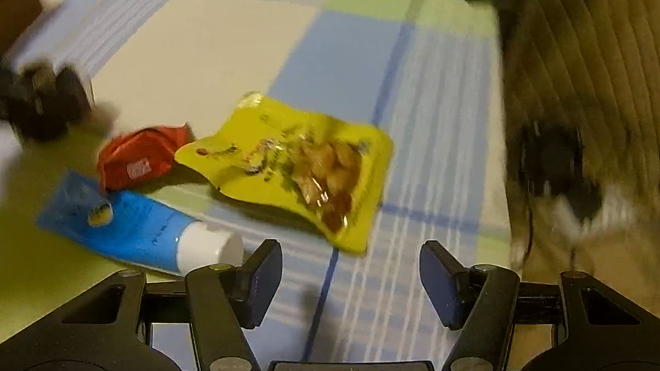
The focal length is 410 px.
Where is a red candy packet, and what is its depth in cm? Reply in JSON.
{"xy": [133, 158], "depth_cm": 20.1}
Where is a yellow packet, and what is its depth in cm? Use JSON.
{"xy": [316, 166], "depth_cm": 21.3}
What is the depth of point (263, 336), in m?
0.17
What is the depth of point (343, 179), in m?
0.21
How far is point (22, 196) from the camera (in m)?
0.20
